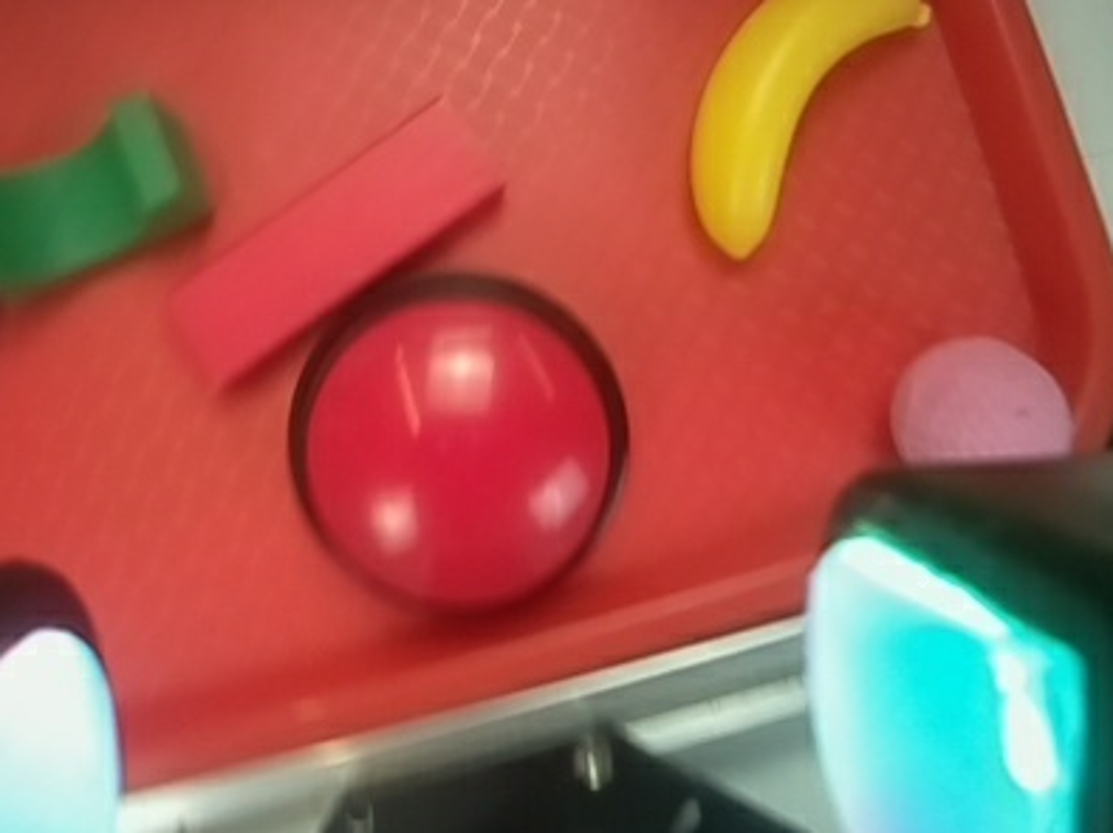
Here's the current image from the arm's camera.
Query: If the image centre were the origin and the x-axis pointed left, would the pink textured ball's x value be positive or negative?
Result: negative
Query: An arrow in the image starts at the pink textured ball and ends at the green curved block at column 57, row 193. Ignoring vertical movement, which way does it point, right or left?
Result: left
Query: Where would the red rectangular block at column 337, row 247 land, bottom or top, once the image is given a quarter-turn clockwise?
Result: top
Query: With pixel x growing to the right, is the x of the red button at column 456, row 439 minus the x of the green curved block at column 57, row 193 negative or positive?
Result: positive
